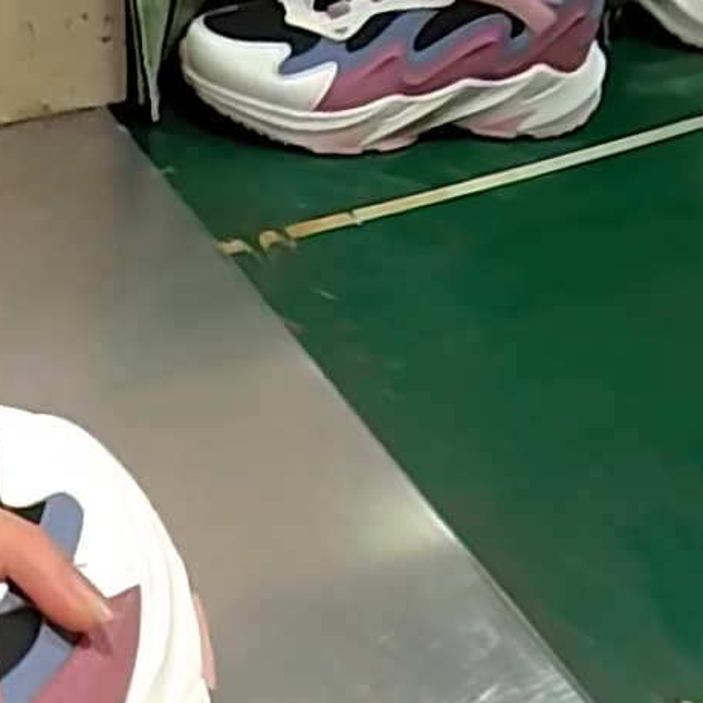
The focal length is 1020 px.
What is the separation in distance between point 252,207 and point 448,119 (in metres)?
0.130

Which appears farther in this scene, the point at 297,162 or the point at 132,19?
the point at 297,162

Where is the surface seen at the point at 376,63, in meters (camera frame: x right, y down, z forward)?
(0.012, -0.169, 0.622)

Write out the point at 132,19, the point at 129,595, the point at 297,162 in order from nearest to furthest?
the point at 129,595 → the point at 132,19 → the point at 297,162

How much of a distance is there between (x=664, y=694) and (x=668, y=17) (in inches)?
22.36

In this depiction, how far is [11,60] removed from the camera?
55.7cm

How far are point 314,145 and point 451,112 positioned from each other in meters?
0.088

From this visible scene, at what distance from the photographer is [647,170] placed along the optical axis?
2.843ft

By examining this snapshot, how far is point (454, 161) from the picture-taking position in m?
0.657

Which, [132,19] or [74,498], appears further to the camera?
[132,19]

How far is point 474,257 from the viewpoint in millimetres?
737

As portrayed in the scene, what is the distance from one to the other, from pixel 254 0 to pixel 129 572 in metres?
0.490

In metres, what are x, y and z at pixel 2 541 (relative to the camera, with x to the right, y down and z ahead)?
(-0.072, 0.039, 0.201)

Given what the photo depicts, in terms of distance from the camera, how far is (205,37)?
2.035 ft

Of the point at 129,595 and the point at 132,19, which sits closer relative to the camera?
the point at 129,595

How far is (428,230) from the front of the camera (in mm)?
688

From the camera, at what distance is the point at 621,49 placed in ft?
2.635

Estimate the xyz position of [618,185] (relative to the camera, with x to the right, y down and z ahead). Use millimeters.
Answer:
(205, -130, 859)

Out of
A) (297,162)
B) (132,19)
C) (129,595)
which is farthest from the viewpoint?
(297,162)

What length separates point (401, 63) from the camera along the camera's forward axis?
625 millimetres

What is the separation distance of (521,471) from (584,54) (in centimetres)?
33.8

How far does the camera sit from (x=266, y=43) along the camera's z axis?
24.35 inches

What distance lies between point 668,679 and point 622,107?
55.1 centimetres
